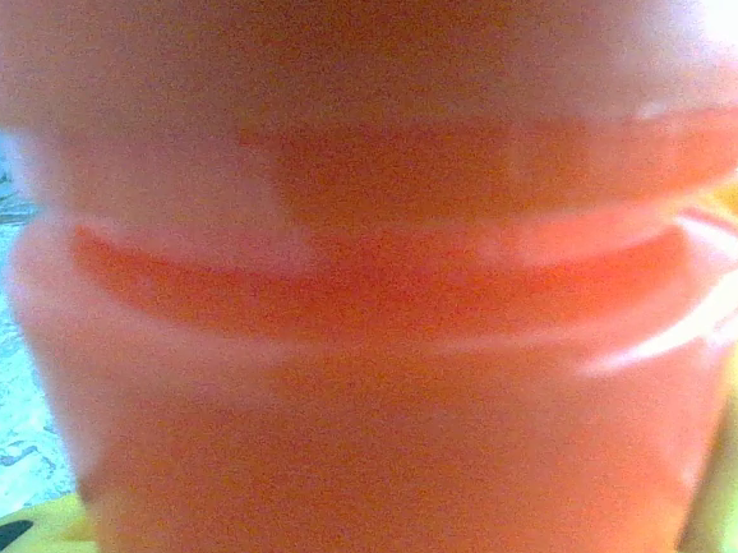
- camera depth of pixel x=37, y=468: 40.3 cm
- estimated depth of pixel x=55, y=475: 40.4 cm
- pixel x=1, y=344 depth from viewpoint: 47.0 cm
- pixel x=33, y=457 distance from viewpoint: 40.7 cm
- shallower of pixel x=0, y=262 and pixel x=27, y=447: pixel x=27, y=447
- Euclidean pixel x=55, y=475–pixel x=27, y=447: 3.5 cm
